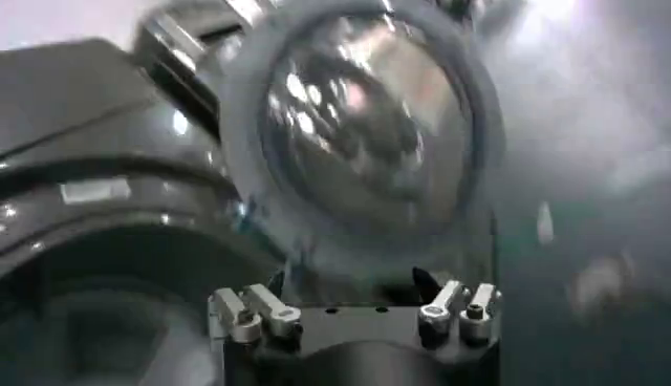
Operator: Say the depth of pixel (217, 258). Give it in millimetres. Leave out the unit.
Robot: 532
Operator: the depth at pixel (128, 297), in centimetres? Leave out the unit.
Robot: 46.2
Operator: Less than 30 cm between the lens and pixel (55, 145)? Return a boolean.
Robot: False
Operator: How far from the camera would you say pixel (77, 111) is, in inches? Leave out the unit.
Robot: 19.3
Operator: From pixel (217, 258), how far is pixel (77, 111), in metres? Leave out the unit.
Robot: 0.290
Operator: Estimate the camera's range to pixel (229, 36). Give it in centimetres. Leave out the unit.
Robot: 78.2
